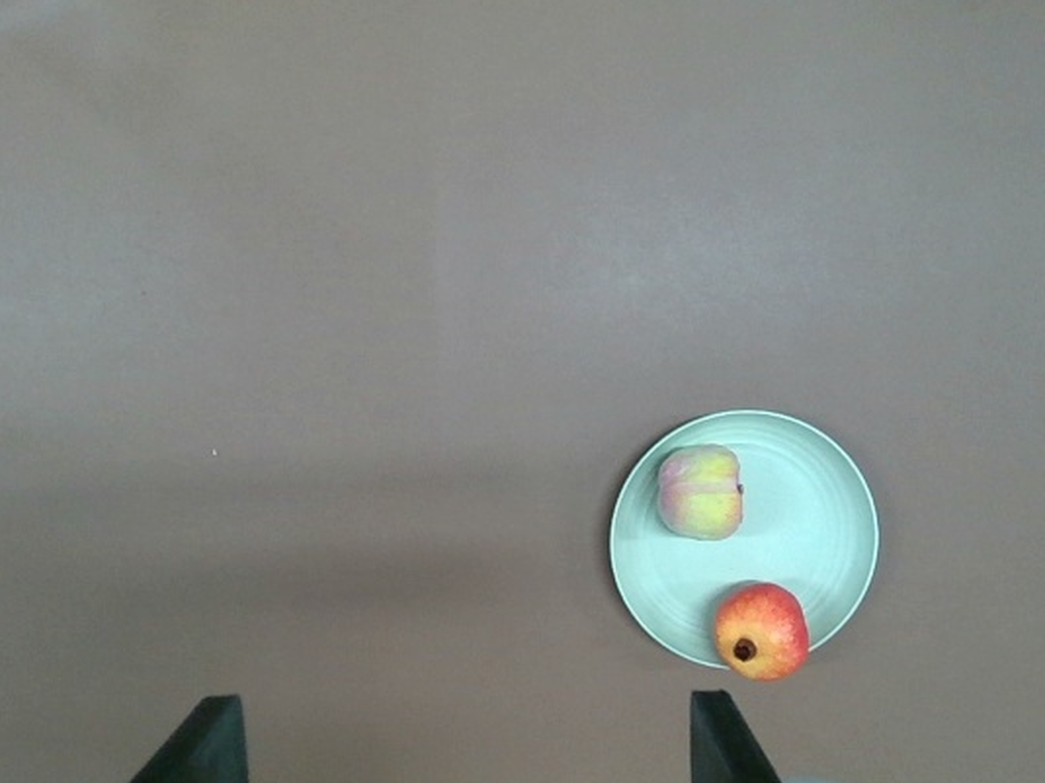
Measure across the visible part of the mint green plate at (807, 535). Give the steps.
True size ≈ 22.3 cm
Opposite edges: (611, 563), (873, 507)
Size in the image = √((873 − 611)² + (563 − 507)²) = 268 px
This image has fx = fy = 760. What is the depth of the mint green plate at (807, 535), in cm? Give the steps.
Depth = focal length × true size ÷ size in the image = 760 × 22.3 ÷ 268 = 63.2 cm
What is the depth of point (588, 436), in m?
0.66
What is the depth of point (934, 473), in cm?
63.9
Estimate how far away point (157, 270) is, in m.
0.66
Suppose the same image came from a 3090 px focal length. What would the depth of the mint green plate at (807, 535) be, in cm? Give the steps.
Depth = focal length × true size ÷ size in the image = 3090 × 22.3 ÷ 268 = 257.1 cm
